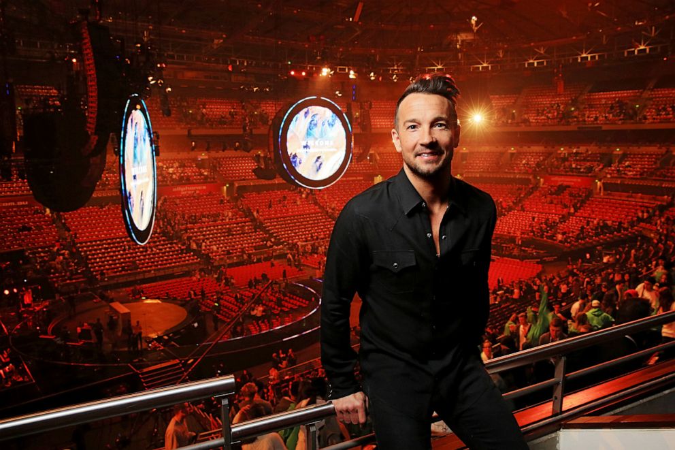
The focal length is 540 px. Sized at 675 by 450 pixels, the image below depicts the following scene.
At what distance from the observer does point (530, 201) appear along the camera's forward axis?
20.0 meters

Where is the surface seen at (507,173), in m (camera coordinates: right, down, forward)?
(7.13, -2.16, 22.47)

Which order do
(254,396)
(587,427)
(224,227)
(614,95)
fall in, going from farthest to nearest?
(614,95) > (224,227) > (254,396) > (587,427)

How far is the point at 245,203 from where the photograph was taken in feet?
63.9

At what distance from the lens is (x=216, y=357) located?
9.49 meters

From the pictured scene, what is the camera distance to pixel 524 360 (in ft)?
5.41

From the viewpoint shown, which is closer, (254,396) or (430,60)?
(254,396)

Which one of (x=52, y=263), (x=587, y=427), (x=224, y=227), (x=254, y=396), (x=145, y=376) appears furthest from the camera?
(x=224, y=227)

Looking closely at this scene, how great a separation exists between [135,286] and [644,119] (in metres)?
18.0

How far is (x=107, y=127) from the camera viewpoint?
20.0ft

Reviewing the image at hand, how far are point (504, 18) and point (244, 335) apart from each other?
13.1 meters

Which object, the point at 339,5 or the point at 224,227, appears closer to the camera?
the point at 339,5

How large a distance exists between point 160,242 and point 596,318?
539 inches

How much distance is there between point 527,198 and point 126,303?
48.4ft

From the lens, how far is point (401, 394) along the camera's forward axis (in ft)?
4.29

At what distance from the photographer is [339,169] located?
33.9 feet

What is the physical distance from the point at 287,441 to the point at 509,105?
23.4 meters

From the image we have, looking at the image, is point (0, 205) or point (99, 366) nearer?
point (99, 366)

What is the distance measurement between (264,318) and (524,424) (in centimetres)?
976

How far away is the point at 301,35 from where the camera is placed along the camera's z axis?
1844cm

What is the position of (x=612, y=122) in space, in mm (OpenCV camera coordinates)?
(10296, -3853, 20141)

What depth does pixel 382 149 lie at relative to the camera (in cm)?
2409

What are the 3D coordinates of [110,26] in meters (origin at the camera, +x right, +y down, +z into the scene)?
(-6.39, -5.59, 15.12)
